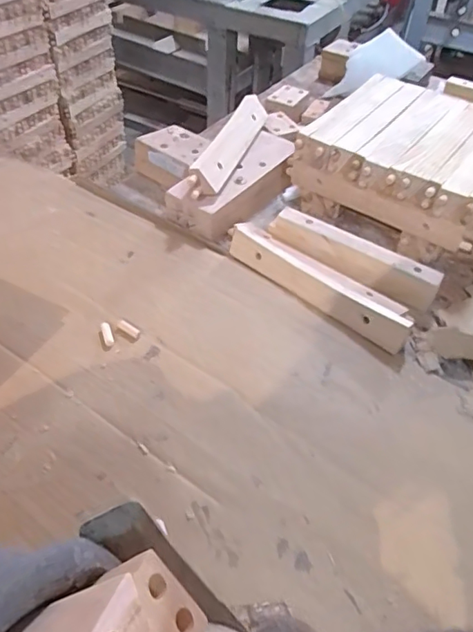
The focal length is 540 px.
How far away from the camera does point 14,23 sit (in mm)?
1349

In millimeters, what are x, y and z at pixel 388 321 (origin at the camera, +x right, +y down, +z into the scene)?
(175, 5, 642)

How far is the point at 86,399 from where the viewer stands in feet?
1.892

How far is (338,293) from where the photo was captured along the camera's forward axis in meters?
0.661

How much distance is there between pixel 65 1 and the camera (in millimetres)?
1411

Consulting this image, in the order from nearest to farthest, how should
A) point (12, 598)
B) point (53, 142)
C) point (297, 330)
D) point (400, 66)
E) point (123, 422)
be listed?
point (12, 598), point (123, 422), point (297, 330), point (400, 66), point (53, 142)

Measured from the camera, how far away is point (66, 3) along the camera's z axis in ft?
4.664

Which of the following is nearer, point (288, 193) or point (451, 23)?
point (288, 193)

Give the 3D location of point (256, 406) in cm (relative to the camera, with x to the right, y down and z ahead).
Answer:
(2.0, 9.5, 58.2)

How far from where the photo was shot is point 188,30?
2425 millimetres

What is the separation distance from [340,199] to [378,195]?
0.060 meters

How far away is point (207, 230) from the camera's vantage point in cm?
74.8

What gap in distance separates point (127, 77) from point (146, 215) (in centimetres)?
174.6

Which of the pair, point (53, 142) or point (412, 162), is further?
point (53, 142)

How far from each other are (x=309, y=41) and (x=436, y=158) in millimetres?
1251

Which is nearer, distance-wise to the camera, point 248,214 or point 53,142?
point 248,214

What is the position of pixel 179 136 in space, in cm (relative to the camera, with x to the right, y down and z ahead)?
(-9.1, -28.5, 84.0)

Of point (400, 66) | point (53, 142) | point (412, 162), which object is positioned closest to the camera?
point (412, 162)

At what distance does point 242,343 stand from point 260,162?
318 millimetres

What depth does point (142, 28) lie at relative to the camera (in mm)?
2332

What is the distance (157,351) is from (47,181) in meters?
0.384

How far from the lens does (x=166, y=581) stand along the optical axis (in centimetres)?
23.5

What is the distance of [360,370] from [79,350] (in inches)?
12.53
